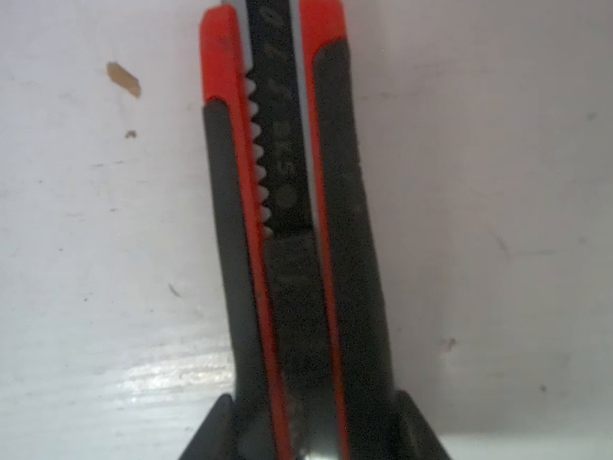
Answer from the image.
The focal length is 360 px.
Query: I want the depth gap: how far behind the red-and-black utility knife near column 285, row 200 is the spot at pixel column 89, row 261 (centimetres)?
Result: 2.2 centimeters
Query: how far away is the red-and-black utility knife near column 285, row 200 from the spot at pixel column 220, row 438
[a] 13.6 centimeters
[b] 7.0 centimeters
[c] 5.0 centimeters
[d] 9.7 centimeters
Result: [c] 5.0 centimeters
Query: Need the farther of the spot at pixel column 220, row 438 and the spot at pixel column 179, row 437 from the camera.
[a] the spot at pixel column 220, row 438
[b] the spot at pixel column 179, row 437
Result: [b] the spot at pixel column 179, row 437
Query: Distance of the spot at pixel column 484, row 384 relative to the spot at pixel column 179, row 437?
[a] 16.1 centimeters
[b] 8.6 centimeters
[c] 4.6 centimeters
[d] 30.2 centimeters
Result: [b] 8.6 centimeters
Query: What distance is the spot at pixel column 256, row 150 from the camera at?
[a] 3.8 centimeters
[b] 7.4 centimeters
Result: [b] 7.4 centimeters
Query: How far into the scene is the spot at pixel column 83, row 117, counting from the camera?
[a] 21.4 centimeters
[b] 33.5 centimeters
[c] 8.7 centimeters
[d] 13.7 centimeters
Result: [c] 8.7 centimeters
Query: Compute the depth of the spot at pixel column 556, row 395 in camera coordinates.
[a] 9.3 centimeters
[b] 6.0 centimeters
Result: [a] 9.3 centimeters
